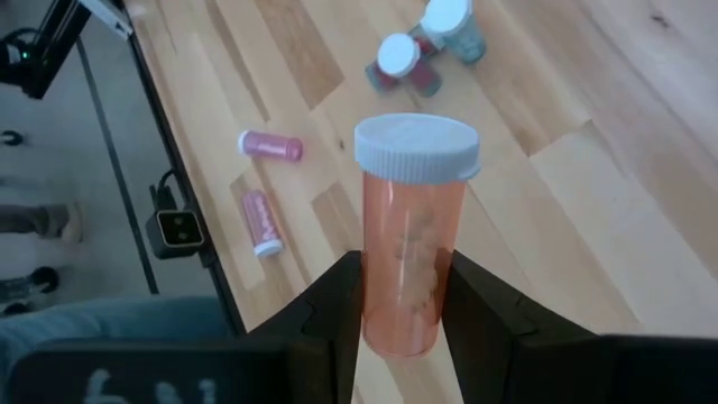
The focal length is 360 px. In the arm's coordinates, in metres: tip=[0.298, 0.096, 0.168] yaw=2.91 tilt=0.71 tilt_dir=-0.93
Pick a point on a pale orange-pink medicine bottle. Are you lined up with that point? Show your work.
Pale orange-pink medicine bottle: pixel (415, 147)
Going straight down, the gripper lands at: (514, 246)
Gap right in the picture ~ 0.022 m (measured parallel to the ground, though from here the point appears left of the landing spot)
Gap up in the picture ~ 0.027 m
Picture right, in the arm's axes = (cos(yaw), sin(yaw)) = (cos(2.91), sin(2.91)) = (-0.973, 0.230)
Picture up, in the arm's axes = (-sin(yaw), cos(yaw)) = (-0.230, -0.973)
Move = gap right * picture right + gap up * picture up = 0.022 * (-0.973, 0.230) + 0.027 * (-0.230, -0.973) = (-0.028, -0.021) m
Target = tip + move = (0.298, 0.096) + (-0.028, -0.021) = (0.270, 0.075) m
Distance to move = sqrt((-0.028)**2 + (-0.021)**2) = 0.035 m
Lined up (within 0.02 m)? 0.035 >= 0.02, so no
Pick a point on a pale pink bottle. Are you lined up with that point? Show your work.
Pale pink bottle: pixel (258, 144)
Going straight down, the gripper lands at: (514, 246)
Gap right in the picture ~ -0.224 m
Gap up in the picture ~ 0.094 m
Picture right, in the arm's axes = (cos(yaw), sin(yaw)) = (cos(2.91), sin(2.91)) = (-0.973, 0.230)
Picture up, in the arm's axes = (-sin(yaw), cos(yaw)) = (-0.230, -0.973)
Move = gap right * picture right + gap up * picture up = -0.224 * (-0.973, 0.230) + 0.094 * (-0.230, -0.973) = (0.196, -0.143) m
Target = tip + move = (0.298, 0.096) + (0.196, -0.143) = (0.494, -0.047) m
Distance to move = sqrt(0.196**2 + (-0.143)**2) = 0.243 m
Lined up (within 0.02 m)? 0.243 >= 0.02, so no
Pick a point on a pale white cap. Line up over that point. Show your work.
Pale white cap: pixel (270, 247)
Going straight down, the gripper lands at: (514, 246)
Gap right in the picture ~ -0.210 m
Gap up in the picture ~ -0.005 m
Picture right, in the arm's axes = (cos(yaw), sin(yaw)) = (cos(2.91), sin(2.91)) = (-0.973, 0.230)
Picture up, in the arm's axes = (-sin(yaw), cos(yaw)) = (-0.230, -0.973)
Move = gap right * picture right + gap up * picture up = -0.210 * (-0.973, 0.230) + (-0.005) * (-0.230, -0.973) = (0.205, -0.043) m
Target = tip + move = (0.298, 0.096) + (0.205, -0.043) = (0.503, 0.053) m
Distance to move = sqrt(0.205**2 + (-0.043)**2) = 0.209 m
Lined up before the move (within 0.02 m)? 0.209 >= 0.02, so no
